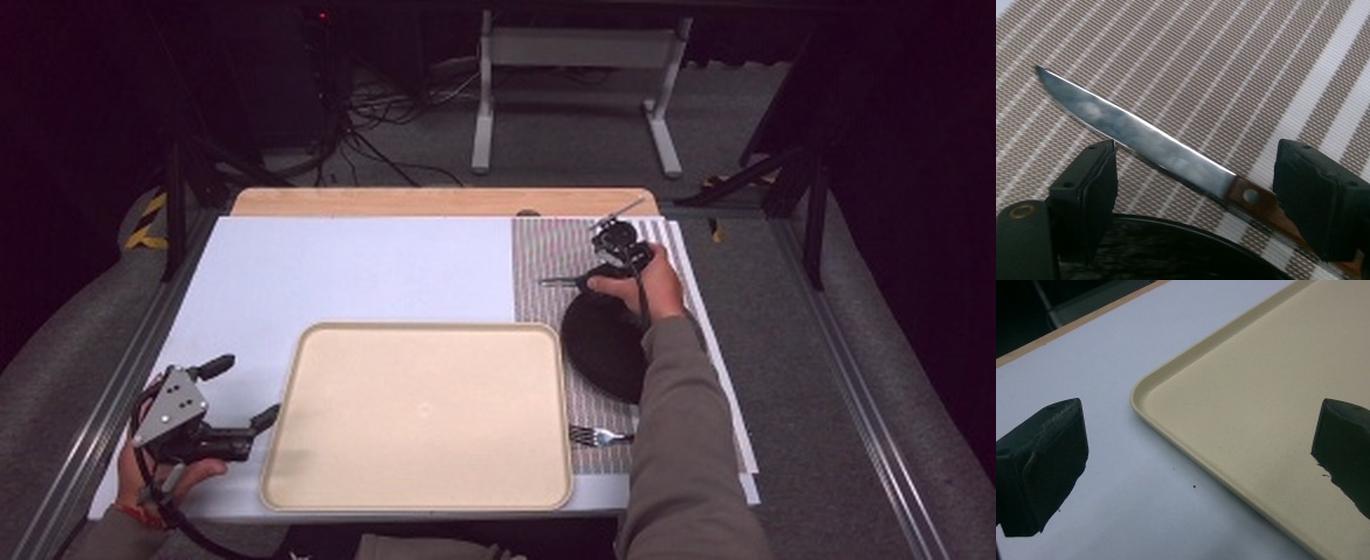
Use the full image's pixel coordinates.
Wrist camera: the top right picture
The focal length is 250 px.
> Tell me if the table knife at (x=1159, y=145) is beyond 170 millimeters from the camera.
Nope
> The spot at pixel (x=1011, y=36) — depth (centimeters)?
13.0 centimeters, roughly.
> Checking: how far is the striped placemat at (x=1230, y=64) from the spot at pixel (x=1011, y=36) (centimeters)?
Somewhere around 11.7 centimeters.
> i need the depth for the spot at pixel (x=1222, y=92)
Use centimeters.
Estimated at 13.1 centimeters.
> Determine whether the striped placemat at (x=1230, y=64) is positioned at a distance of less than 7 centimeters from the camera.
Nope
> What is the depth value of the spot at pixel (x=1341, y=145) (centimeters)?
Roughly 12.9 centimeters.
